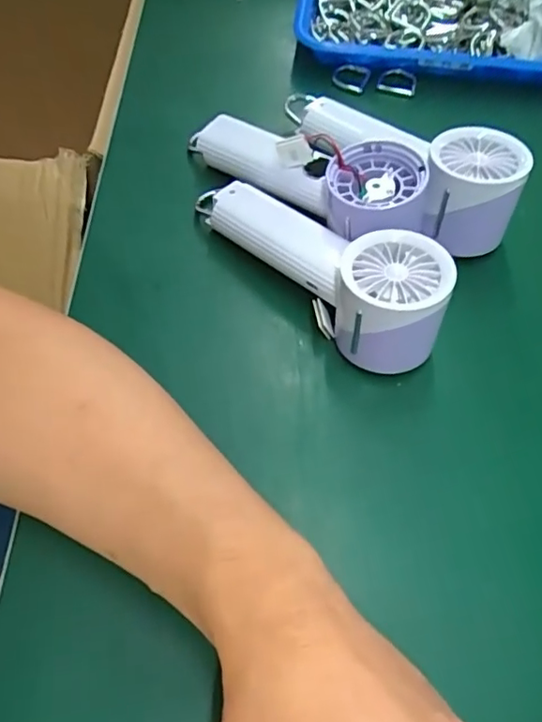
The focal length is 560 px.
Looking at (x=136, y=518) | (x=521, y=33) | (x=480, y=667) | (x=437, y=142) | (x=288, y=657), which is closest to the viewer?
(x=288, y=657)

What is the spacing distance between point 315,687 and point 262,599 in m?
0.04

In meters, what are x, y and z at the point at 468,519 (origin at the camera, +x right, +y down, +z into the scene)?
(0.116, 0.093, 0.329)

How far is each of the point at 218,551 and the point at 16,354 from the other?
145 millimetres

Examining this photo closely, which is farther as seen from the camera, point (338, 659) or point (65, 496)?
point (65, 496)

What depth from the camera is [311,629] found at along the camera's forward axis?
20.7cm

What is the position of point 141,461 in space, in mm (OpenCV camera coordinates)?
(-57, 44, 245)

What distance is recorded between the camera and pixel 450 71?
1.587 ft

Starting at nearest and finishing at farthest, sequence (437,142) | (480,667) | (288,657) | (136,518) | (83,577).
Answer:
(288,657), (136,518), (83,577), (480,667), (437,142)

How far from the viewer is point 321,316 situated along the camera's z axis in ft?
1.15

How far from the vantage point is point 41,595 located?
277mm

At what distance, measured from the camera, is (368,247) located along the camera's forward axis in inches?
12.87

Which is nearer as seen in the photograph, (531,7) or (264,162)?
(264,162)

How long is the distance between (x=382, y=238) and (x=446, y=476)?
0.473 ft

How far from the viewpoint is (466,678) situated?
32.1cm

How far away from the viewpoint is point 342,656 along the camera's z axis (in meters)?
0.20

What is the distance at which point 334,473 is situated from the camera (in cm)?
32.4

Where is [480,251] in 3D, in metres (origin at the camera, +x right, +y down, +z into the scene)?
(0.143, -0.075, 0.384)

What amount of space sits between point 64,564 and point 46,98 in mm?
933

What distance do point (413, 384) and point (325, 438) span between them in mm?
64

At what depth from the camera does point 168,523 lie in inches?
8.99

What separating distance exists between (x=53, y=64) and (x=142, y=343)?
74.6cm

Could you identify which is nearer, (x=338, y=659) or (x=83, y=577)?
(x=338, y=659)
